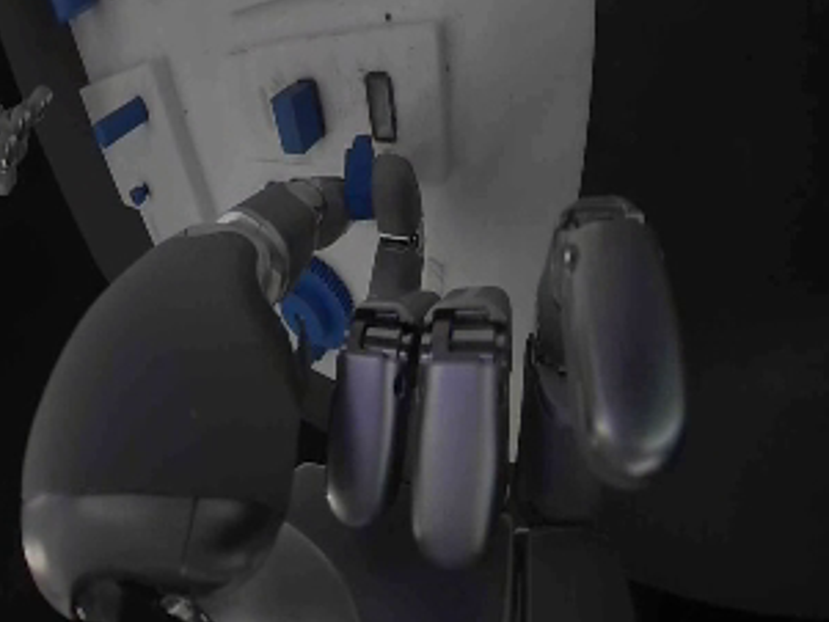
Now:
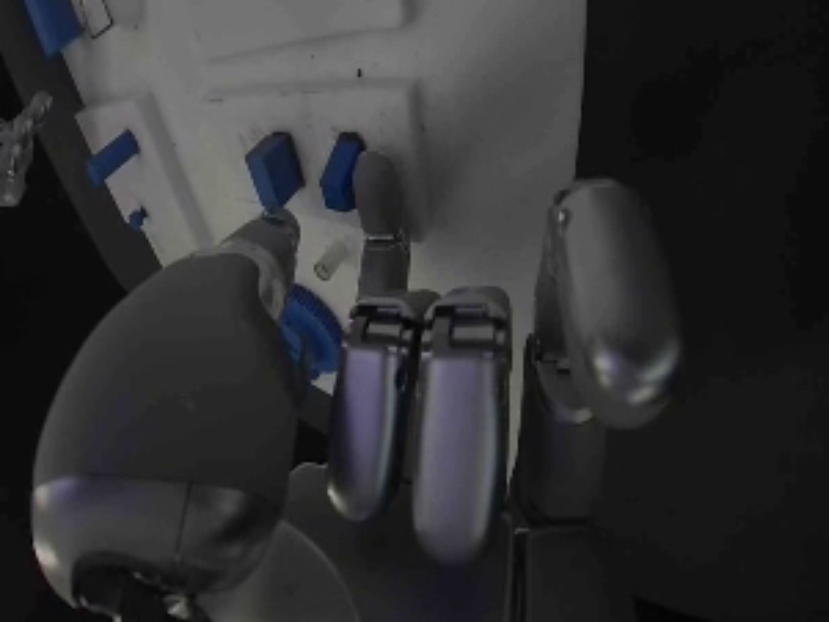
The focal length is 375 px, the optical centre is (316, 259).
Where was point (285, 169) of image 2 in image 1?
[309, 114]
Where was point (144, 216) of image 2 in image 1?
[145, 192]
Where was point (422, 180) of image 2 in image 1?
[447, 118]
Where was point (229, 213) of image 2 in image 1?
[240, 177]
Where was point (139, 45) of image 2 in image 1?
[157, 7]
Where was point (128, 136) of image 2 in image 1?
[137, 102]
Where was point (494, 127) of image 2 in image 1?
[516, 64]
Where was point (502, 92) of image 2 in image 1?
[524, 28]
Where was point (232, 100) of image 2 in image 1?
[256, 50]
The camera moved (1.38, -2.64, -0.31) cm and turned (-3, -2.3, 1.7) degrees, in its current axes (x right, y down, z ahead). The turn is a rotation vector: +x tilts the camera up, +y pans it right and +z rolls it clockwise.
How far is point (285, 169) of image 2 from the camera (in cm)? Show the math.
Same point in image 1: (309, 114)
Lens distortion: too large to triangulate
Depth: about 14.8 cm
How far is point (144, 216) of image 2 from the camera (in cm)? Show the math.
Same point in image 1: (145, 192)
Lens distortion: too large to triangulate
Depth: about 28.9 cm
